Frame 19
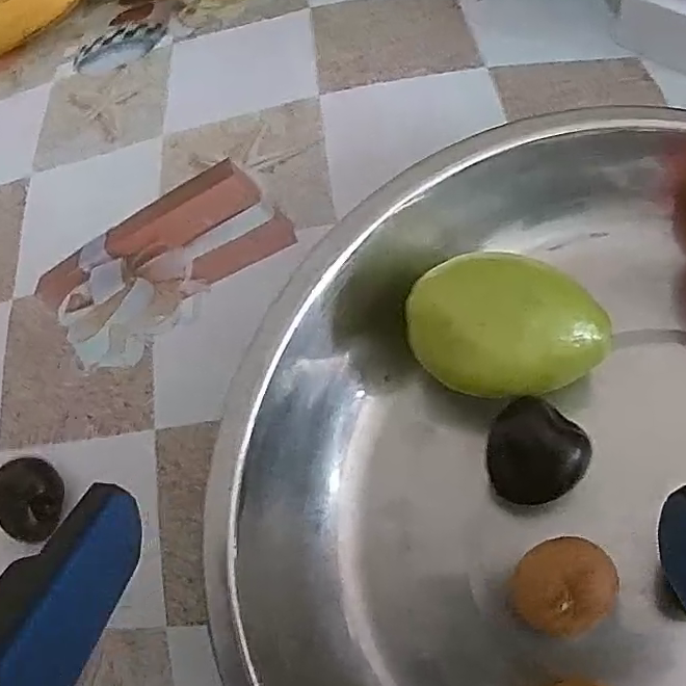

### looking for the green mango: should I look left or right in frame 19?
right

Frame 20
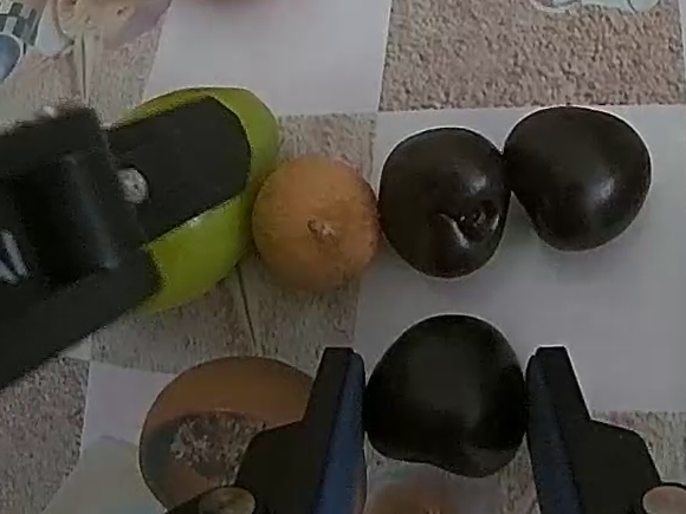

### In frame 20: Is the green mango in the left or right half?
left

